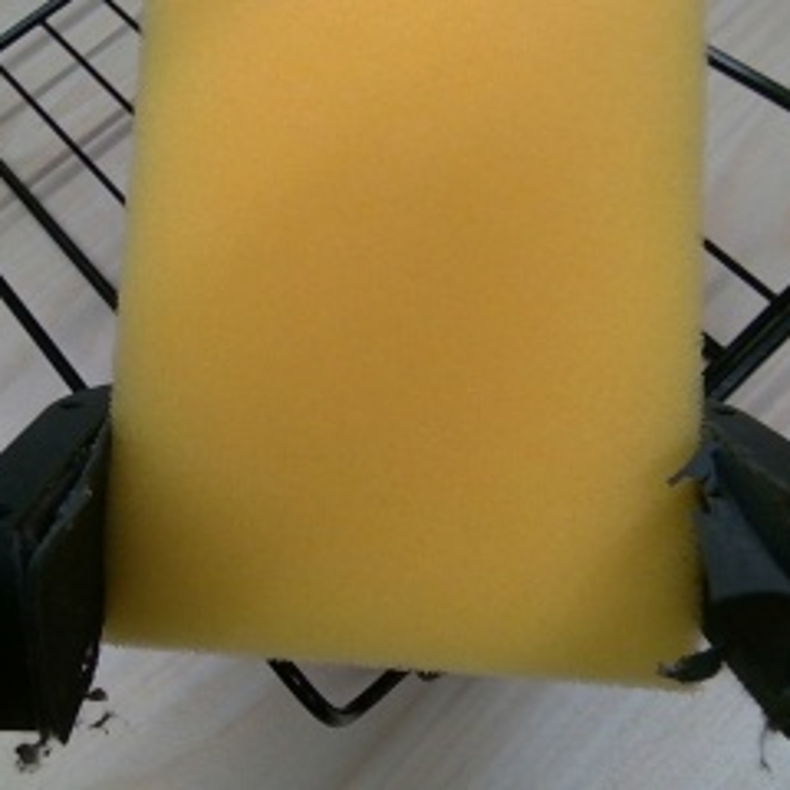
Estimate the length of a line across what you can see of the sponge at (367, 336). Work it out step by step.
Actual span ≈ 6.8 cm
Edges: (121, 333), (697, 342)
Apparent span = sqrt((697 - 121)^2 + (342 - 333)^2) = 576 px
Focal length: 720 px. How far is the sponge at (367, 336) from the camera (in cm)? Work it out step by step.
Distance = focal length * actual span / apparent span = 720 * 6.8 / 576 = 8.5 cm
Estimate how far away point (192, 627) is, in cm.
8.2
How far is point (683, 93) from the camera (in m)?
0.084
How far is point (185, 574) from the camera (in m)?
0.082
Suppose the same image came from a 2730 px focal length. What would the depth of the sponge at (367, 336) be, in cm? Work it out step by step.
Distance = focal length * actual span / apparent span = 2730 * 6.8 / 576 = 32.2 cm
